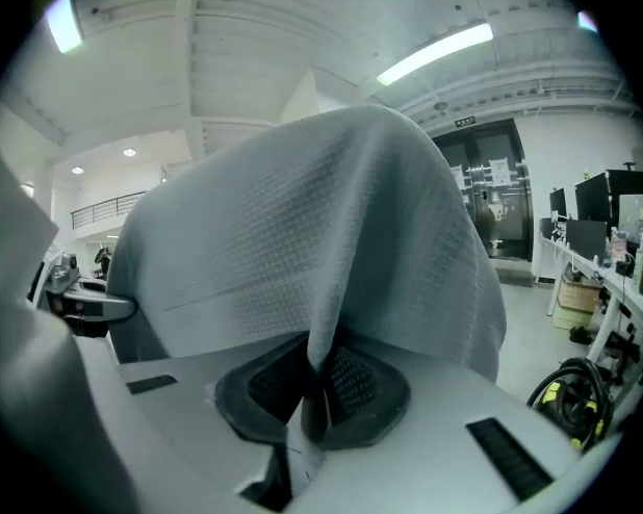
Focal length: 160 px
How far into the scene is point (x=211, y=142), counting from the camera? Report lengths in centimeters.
207.6 cm.

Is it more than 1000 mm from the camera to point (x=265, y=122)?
Yes.

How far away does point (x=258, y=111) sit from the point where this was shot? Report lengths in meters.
1.680 m.

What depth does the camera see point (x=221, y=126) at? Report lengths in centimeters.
176.7 cm.

